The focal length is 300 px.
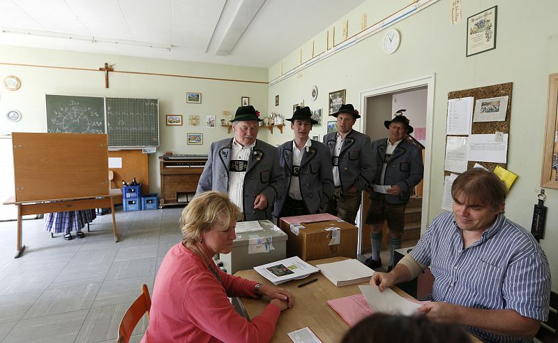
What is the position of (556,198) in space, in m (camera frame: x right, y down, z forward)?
(1.73, 0.17, 1.86)

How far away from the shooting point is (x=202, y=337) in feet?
3.49

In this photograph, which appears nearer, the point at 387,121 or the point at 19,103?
the point at 387,121

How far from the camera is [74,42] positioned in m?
5.30

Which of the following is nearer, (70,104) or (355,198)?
(355,198)

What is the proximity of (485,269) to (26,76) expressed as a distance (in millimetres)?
7367

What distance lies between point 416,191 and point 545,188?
3076 mm

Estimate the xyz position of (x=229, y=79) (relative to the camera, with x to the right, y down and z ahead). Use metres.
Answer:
(-1.12, -2.10, 6.83)

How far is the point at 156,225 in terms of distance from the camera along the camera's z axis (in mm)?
5086

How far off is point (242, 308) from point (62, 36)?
5.68 metres

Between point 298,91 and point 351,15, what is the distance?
185 centimetres

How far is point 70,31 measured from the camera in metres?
4.73

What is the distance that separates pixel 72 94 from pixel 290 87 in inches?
167

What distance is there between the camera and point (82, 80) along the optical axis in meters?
5.88

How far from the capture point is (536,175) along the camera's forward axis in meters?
1.96

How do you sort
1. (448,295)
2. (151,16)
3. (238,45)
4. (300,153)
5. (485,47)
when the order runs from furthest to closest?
(238,45)
(151,16)
(300,153)
(485,47)
(448,295)

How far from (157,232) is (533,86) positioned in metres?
4.74

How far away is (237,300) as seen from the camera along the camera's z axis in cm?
155

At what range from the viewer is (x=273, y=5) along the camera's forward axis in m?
3.76

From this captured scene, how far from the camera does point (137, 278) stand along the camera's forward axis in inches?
124

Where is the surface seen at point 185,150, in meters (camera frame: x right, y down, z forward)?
(-2.08, -0.47, 6.68)

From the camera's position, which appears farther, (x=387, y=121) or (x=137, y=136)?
(x=137, y=136)

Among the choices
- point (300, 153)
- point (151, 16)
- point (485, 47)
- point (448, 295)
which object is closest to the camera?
point (448, 295)
